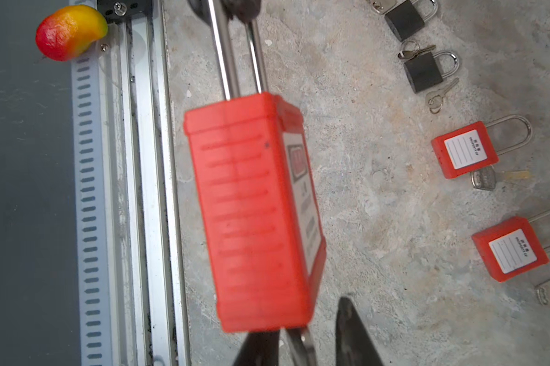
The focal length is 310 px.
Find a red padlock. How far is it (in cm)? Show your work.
Position in the image: (464, 147)
Edge pixels: (438, 160), (531, 126)
Apparent span = √((531 − 438)² + (160 − 126)²) = 99 px
Real span ≈ 9.8 cm
Depth = focal length × real span ÷ apparent span = 310 × 9.8 ÷ 99 = 30.7 cm
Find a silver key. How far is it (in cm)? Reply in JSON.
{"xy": [436, 95], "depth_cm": 31.9}
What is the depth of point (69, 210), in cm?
37.9
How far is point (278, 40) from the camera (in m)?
0.359
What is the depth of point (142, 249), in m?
0.363
